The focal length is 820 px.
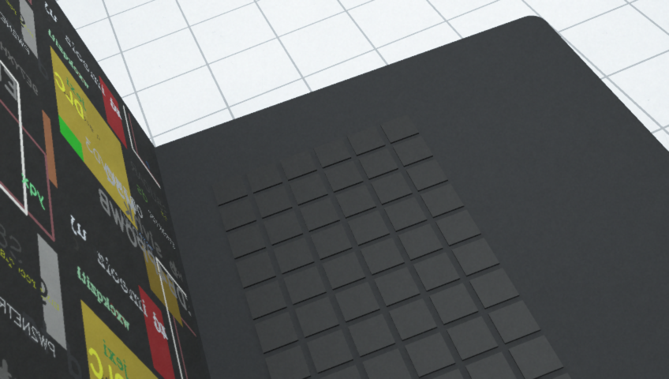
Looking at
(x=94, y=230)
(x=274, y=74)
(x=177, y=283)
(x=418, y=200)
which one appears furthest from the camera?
(x=274, y=74)

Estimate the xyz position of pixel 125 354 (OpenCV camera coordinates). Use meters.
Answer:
(-0.066, 0.052, 0.256)

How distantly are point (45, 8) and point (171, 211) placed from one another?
119 millimetres

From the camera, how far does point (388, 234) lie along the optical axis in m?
0.385

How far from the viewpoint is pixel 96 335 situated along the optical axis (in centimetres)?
24.0

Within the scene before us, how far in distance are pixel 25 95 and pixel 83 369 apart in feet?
0.344

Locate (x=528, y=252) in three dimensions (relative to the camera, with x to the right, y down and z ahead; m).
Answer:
(0.087, 0.028, 0.364)

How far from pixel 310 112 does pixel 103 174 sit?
0.507 feet

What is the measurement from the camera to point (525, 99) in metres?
0.431

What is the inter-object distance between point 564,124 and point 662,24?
0.366 feet

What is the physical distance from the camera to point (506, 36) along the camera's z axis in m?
0.469

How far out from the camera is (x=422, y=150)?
1.371 ft

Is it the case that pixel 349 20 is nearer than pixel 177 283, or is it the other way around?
pixel 177 283

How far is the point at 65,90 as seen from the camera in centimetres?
32.8

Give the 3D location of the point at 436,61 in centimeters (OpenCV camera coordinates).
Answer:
(5.8, -7.3, 46.5)

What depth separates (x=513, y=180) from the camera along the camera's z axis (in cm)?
39.4

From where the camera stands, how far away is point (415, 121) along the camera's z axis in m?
0.435

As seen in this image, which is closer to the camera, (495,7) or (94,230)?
(94,230)

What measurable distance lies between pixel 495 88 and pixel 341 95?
85 millimetres

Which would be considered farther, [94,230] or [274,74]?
[274,74]

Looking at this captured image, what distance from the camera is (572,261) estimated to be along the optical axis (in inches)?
14.04

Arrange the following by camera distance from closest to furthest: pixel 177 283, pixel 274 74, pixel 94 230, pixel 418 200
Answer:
pixel 94 230
pixel 177 283
pixel 418 200
pixel 274 74

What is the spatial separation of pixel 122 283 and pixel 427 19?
0.299m
